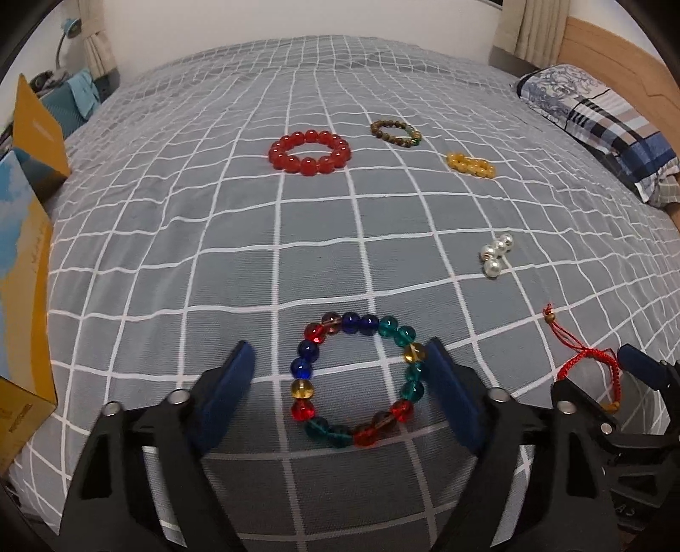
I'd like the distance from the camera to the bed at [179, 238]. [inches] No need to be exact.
About 6 inches.
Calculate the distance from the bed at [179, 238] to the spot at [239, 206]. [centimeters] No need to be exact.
About 5 centimeters.
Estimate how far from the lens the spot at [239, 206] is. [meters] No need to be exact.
About 0.17 meters.
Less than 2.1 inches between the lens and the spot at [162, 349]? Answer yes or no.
No.
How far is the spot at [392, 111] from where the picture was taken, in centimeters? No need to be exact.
About 30 centimeters.
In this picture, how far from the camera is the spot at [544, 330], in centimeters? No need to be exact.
About 12 centimeters.
